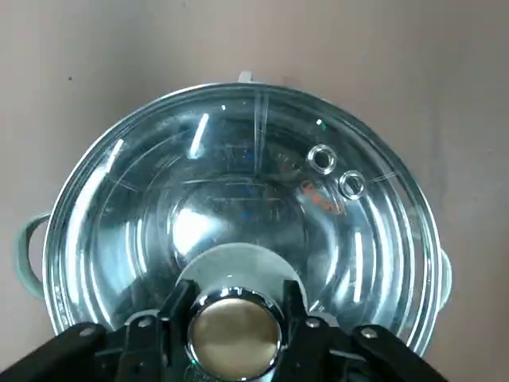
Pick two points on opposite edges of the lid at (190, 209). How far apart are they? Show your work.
Physical size ≈ 21.4 cm
Edges: (56, 201), (433, 224)
Apparent size = sqrt((433 - 56)^2 + (224 - 201)^2) = 378 px
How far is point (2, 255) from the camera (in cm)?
33.9
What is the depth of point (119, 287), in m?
0.20
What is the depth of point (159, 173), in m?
0.20
